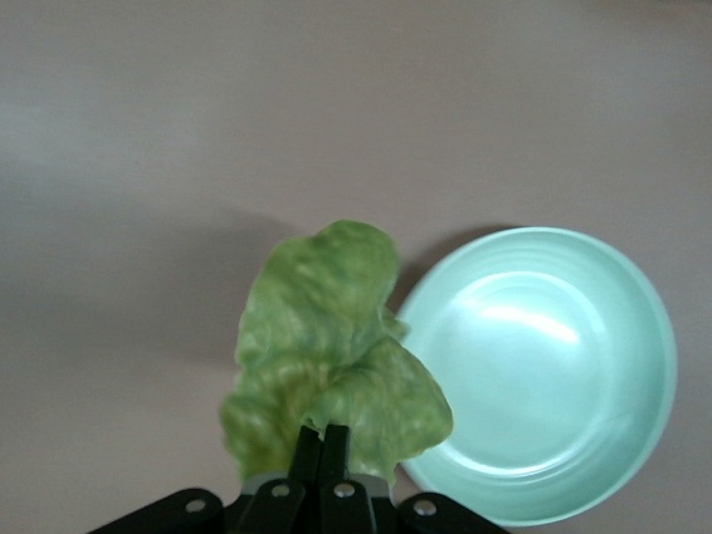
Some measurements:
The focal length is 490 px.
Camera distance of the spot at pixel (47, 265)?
29.3 centimetres
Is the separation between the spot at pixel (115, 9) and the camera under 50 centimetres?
yes
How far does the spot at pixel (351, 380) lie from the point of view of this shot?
15.9 centimetres
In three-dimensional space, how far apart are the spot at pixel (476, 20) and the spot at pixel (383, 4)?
6.3 centimetres
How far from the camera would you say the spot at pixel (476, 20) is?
32.5 centimetres
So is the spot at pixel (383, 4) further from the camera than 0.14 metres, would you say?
yes
